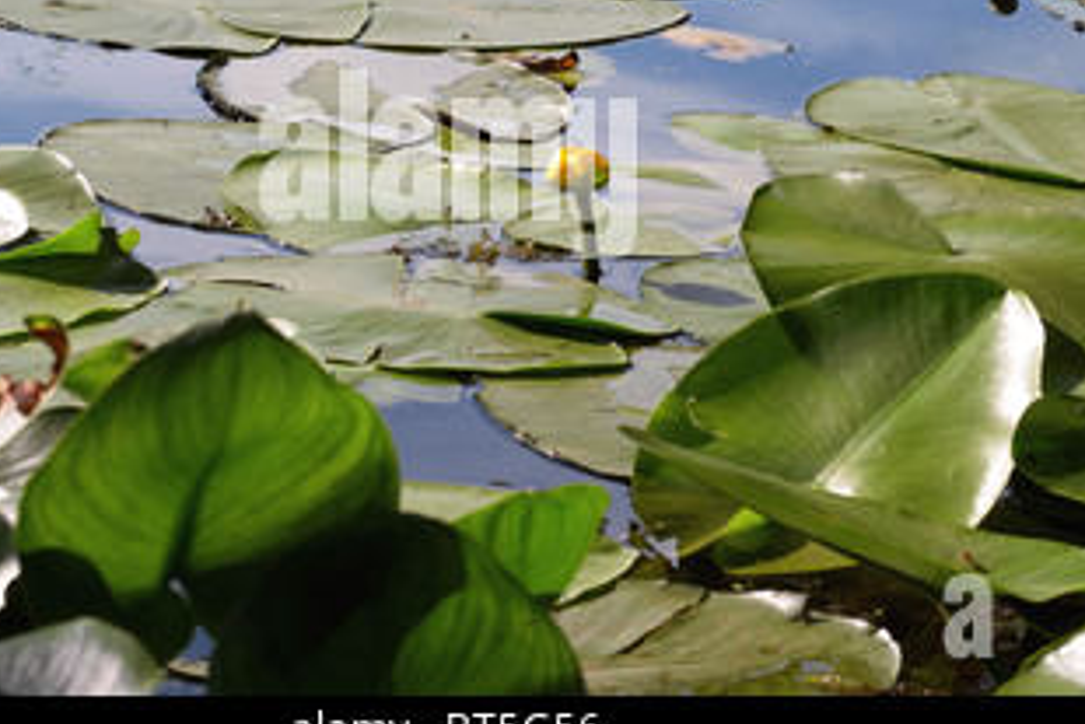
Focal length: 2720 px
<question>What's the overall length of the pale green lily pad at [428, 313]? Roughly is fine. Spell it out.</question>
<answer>Twenty-eight centimetres</answer>
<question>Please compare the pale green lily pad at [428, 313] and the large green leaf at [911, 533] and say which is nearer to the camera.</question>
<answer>The large green leaf</answer>
